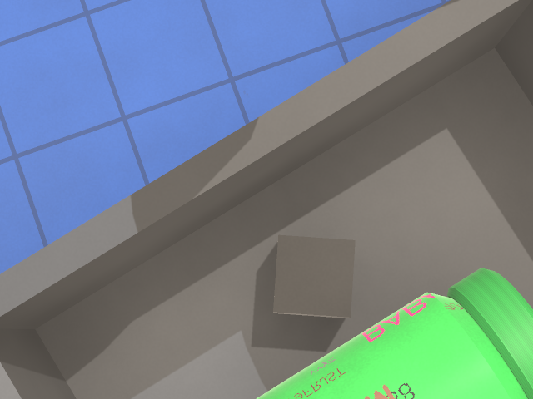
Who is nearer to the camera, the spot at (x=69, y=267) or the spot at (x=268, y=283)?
the spot at (x=69, y=267)
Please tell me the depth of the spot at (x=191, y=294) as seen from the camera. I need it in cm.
roughly 38 cm
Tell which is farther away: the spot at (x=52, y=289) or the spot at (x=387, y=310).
the spot at (x=387, y=310)
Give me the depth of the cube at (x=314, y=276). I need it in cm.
roughly 36 cm
